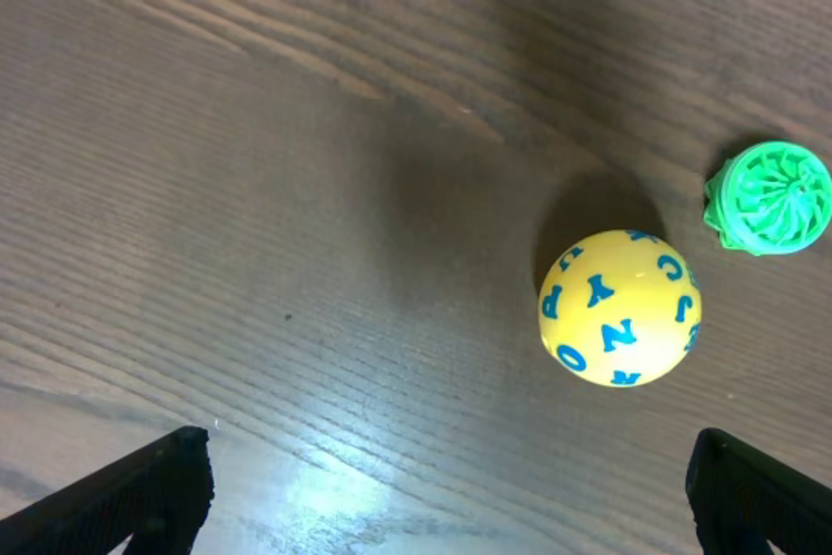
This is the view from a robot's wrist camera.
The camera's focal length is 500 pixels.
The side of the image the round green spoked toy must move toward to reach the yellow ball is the left.
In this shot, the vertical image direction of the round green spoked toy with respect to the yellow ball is up.
